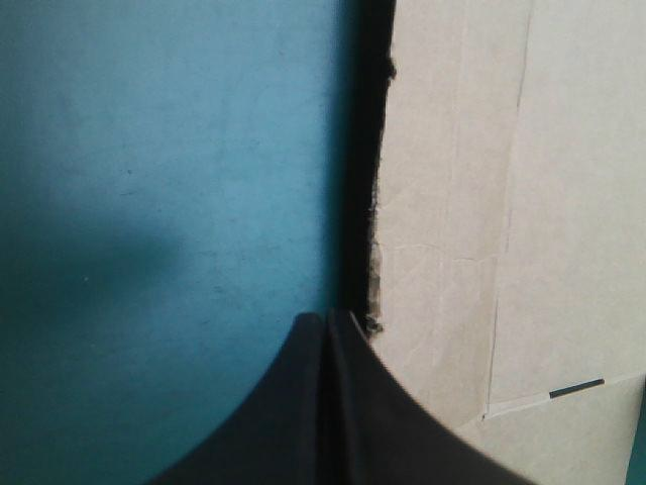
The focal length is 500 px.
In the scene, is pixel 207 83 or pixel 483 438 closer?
pixel 207 83

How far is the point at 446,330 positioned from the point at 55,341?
0.575ft

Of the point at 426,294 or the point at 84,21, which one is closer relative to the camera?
the point at 84,21

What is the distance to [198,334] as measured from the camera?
0.183 m

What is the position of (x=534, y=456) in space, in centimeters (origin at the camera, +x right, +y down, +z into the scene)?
(13.1, 14.5, 30.6)

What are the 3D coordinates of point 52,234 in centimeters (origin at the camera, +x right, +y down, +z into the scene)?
(-8.1, 0.5, 15.4)

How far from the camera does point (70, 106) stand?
0.497 ft

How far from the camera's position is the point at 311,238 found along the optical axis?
0.666 feet

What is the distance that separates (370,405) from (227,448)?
0.023m

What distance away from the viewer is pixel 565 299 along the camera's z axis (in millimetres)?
302

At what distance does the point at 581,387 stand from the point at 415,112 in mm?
226

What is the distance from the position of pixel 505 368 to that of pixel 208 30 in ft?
0.762

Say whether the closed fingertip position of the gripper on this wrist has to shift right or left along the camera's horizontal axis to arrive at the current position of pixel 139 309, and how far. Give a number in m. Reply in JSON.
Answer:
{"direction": "left", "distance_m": 0.063}

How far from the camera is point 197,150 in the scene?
17.3 cm

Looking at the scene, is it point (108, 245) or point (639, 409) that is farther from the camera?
point (639, 409)

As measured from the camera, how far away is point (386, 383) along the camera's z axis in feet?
0.277

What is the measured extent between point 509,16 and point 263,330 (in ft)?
0.617

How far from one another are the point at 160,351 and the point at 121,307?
2.2cm

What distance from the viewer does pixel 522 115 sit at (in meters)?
0.259

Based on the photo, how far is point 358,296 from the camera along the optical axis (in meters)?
0.219

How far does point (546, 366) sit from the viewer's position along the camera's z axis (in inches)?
11.87

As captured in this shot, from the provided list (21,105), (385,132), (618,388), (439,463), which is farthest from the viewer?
(618,388)

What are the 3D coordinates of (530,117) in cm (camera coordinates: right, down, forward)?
(11.0, -5.2, 26.3)

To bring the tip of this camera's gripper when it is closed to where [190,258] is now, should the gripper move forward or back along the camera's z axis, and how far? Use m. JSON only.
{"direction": "forward", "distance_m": 0.058}

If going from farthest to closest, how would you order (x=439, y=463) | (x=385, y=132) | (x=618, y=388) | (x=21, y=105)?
(x=618, y=388) > (x=385, y=132) > (x=21, y=105) > (x=439, y=463)

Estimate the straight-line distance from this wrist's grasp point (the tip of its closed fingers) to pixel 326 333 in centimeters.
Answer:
1.9

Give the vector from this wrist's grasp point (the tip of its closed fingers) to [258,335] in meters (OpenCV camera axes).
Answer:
(-0.025, 0.015, 0.076)
